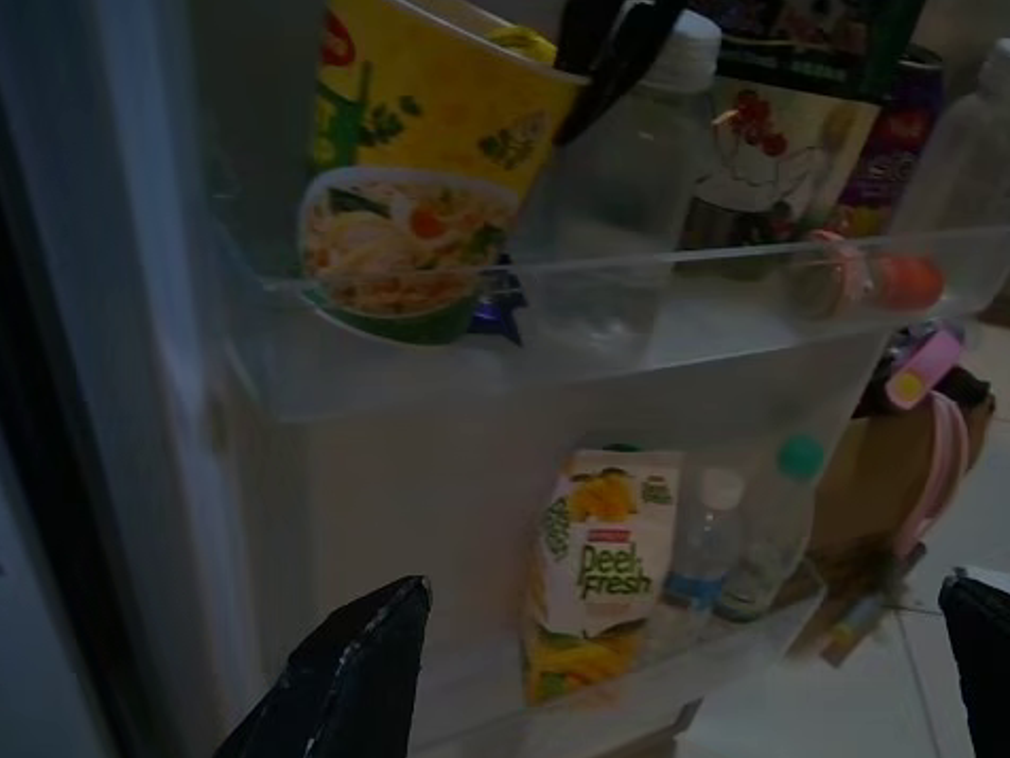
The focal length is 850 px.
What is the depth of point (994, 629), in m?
0.096
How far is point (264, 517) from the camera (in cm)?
41.7
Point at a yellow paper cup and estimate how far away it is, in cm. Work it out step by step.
Location: (438, 122)
Opposite edges: (316, 120), (515, 217)
Span in pixels = √((515 - 316)² + (217 - 120)²) = 221 px
True span ≈ 6.7 cm
Depth = focal length · true span / span in pixels = 850 · 6.7 / 221 = 25.8 cm
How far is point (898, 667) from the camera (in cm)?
119.4
